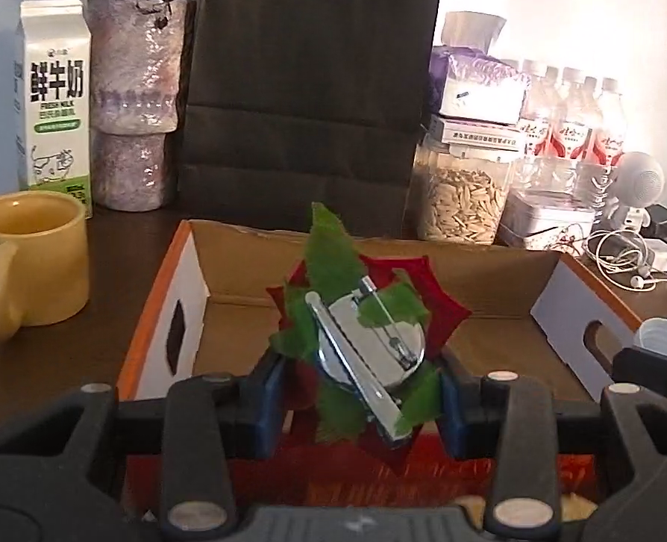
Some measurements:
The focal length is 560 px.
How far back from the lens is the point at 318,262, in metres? 0.137 metres
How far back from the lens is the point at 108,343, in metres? 0.386 metres
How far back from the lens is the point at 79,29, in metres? 0.483 metres
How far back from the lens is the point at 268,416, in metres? 0.107 metres
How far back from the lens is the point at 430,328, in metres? 0.136 metres
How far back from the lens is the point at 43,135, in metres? 0.498 metres
